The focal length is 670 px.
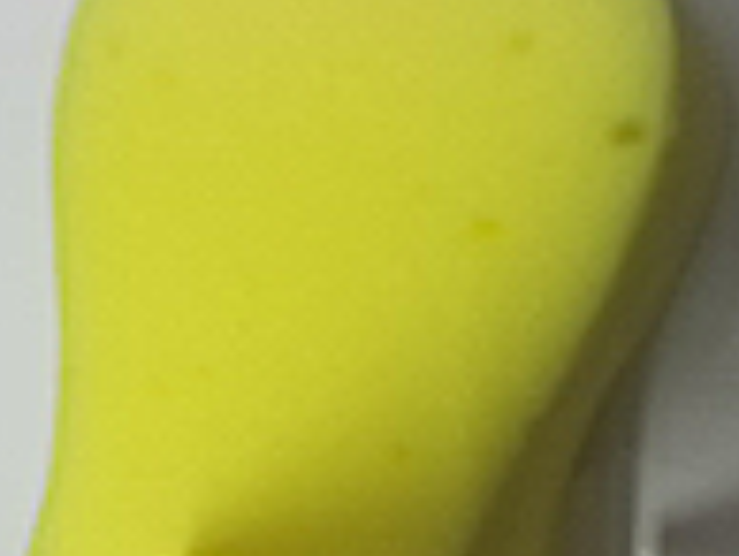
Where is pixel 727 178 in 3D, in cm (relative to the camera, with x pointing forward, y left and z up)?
(12.9, -6.2, 1.7)

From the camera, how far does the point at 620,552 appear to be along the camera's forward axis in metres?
0.137

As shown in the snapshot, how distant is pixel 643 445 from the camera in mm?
135

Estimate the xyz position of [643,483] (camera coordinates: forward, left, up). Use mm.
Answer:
(136, -52, -40)

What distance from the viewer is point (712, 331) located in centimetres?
13.1

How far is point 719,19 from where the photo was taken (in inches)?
5.00

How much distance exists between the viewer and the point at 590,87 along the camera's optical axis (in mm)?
94

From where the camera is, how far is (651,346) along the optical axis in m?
0.134

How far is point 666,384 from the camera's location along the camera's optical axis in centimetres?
13.4

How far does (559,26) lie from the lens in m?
0.094

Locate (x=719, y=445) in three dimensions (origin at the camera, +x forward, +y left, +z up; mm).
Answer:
(131, -63, -31)

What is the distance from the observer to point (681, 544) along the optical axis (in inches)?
5.26
